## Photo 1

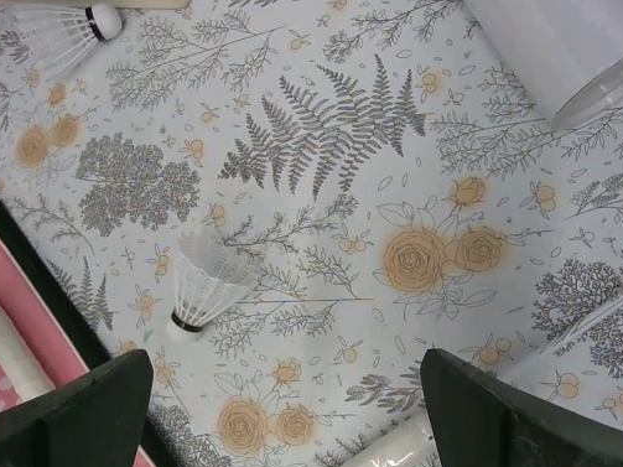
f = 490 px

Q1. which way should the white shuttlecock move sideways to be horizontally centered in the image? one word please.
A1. Right.

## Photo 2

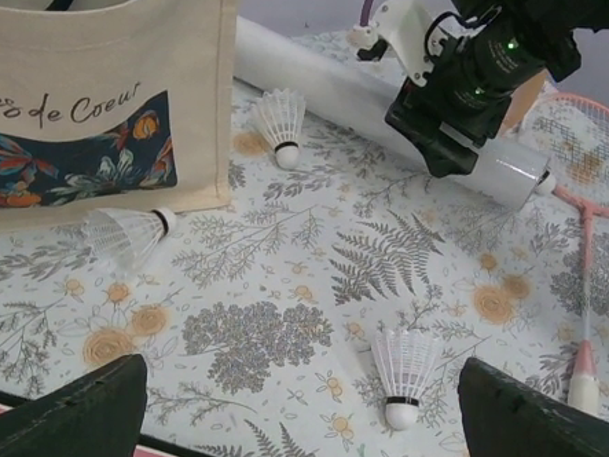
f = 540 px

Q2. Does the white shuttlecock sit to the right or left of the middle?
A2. Right.

